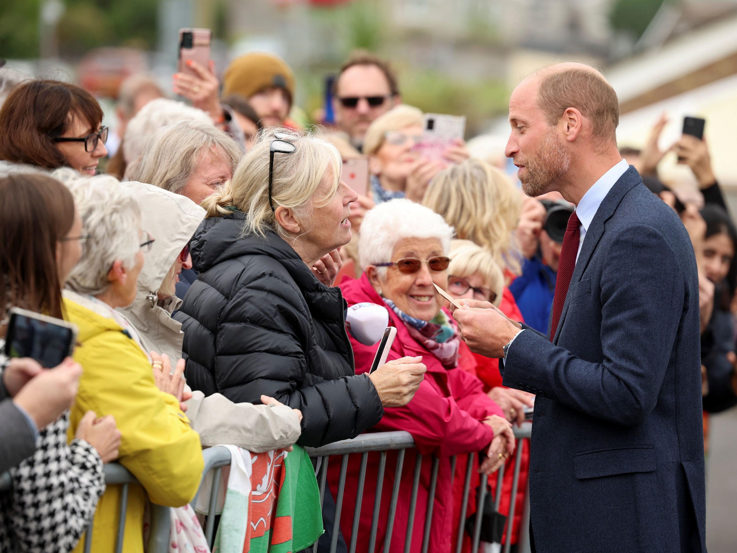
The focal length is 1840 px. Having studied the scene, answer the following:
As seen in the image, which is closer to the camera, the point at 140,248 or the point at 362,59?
the point at 140,248

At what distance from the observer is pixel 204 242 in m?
6.48

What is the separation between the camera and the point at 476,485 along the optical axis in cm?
831

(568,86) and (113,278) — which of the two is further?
(568,86)

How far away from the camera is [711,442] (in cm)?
2106

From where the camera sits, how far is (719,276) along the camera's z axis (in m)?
12.9

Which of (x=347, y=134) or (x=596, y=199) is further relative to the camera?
(x=347, y=134)

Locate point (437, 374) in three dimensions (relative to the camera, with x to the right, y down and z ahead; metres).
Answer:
(0.29, 0.42, 7.80)

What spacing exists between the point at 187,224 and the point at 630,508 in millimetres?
1686

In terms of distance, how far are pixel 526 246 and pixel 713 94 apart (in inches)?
774

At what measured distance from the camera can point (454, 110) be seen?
234ft

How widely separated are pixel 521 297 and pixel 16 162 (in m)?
4.36

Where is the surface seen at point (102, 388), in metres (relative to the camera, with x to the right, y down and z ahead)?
(-0.70, 0.29, 4.84)

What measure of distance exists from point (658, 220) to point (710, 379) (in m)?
6.62

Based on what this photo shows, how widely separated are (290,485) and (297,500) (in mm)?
120

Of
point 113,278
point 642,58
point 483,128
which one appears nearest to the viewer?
point 113,278

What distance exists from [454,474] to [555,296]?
128cm

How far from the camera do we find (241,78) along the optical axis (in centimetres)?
1407

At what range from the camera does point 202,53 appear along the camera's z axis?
10969mm

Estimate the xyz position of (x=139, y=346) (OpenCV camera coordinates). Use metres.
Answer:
(-0.63, 0.19, 5.05)

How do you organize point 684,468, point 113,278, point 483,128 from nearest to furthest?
point 113,278 < point 684,468 < point 483,128

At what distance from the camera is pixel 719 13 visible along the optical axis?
5784cm

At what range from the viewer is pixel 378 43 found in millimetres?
68812
